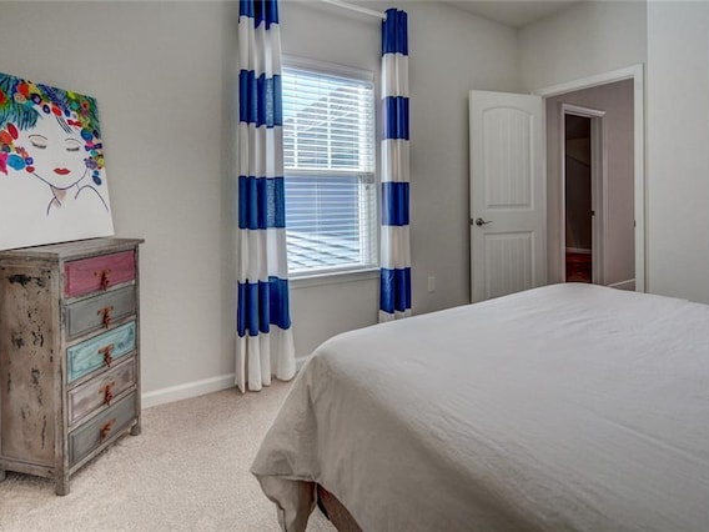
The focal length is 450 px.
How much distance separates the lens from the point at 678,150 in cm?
275

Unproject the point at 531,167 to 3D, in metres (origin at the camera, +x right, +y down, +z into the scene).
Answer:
(1.55, -0.86, 3.90)

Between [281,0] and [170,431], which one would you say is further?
[281,0]

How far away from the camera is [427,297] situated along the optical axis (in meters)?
3.63

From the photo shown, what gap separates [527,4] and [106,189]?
3487mm

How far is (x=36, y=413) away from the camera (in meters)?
1.74

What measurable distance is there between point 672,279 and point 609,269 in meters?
2.48

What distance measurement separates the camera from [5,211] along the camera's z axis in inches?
69.8

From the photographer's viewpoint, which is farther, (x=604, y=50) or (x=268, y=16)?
(x=604, y=50)

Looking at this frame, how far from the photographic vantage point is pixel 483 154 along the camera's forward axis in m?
3.74

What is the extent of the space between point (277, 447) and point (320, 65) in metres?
2.51

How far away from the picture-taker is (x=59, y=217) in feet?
6.51

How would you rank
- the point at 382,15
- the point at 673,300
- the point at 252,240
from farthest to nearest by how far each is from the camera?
the point at 382,15 > the point at 252,240 > the point at 673,300

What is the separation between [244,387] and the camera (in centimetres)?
269

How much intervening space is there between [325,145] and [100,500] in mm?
2347

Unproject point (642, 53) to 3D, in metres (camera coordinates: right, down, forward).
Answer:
(2.12, -1.57, 3.27)

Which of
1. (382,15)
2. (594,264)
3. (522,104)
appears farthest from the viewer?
(594,264)

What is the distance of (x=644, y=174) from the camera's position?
10.9 feet

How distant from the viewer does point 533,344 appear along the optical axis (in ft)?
4.32

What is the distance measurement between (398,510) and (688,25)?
3231 mm

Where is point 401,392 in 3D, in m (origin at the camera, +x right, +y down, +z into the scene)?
(0.11, 0.30, 1.05)

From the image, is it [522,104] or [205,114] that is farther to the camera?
[522,104]

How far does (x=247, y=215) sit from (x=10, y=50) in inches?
51.9
